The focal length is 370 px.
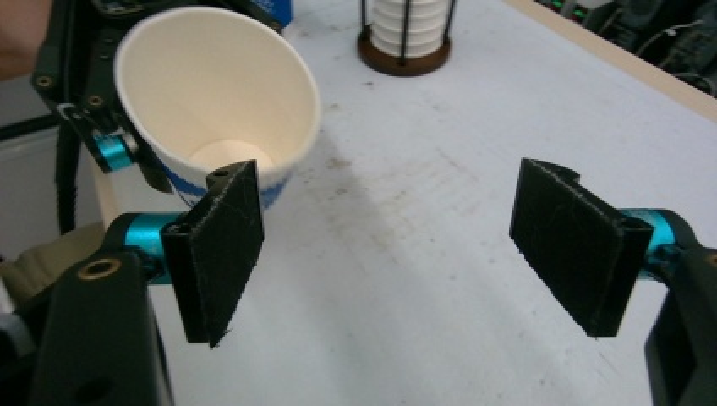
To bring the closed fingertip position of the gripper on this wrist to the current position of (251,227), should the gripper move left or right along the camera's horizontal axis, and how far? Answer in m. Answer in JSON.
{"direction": "left", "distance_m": 0.038}

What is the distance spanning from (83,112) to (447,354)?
0.759 feet

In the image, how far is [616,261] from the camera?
0.243 ft

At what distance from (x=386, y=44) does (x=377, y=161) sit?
0.151 metres

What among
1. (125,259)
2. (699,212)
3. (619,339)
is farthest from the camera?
(699,212)

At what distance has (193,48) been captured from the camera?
153 mm

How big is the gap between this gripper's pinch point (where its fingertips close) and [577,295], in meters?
0.052

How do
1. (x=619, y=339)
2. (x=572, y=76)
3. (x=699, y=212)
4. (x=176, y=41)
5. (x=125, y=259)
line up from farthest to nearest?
(x=572, y=76) → (x=699, y=212) → (x=619, y=339) → (x=176, y=41) → (x=125, y=259)

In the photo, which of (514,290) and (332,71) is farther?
(332,71)

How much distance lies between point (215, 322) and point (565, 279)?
82mm

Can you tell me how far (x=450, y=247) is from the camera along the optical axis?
27.0 cm

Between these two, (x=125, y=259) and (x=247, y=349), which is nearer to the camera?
(x=125, y=259)

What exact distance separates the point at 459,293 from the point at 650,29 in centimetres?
154.4

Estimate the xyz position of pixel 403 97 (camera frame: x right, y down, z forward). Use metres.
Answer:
(0.045, -0.106, 0.372)

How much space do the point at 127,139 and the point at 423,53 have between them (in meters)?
0.314

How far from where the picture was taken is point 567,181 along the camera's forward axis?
0.092m

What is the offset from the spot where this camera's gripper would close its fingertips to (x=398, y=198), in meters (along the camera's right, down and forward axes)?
(0.023, -0.009, 0.184)

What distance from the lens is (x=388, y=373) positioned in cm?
22.1

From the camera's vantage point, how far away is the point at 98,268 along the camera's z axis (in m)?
0.067

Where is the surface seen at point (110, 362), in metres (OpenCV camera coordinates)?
(-0.032, 0.021, 0.047)

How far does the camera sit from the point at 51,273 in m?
0.361

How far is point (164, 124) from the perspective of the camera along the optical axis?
0.157 metres

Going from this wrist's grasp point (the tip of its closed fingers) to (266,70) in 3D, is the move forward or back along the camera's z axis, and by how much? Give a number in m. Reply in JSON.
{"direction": "forward", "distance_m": 0.052}

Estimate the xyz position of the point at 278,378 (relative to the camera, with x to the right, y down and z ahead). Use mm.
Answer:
(-48, 105, 220)

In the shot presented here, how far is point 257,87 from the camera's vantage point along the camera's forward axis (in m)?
0.170

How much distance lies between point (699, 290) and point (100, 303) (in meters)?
0.098

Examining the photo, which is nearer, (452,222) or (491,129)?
(452,222)
